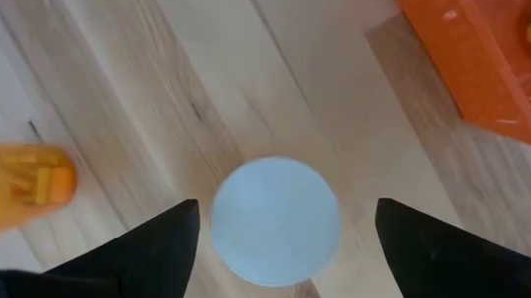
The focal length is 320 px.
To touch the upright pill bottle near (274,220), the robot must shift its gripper 6 millimeters to the left, 2 millimeters down and 1 millimeter back.
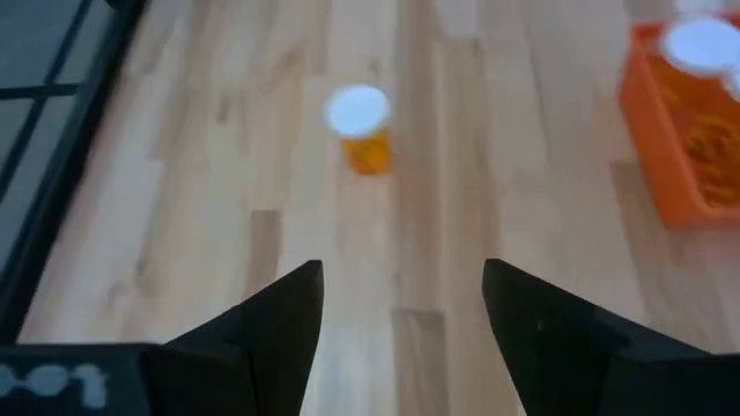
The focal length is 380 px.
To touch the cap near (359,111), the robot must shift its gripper 21 millimeters to the left, 31 millimeters up and 180 millimeters forward.
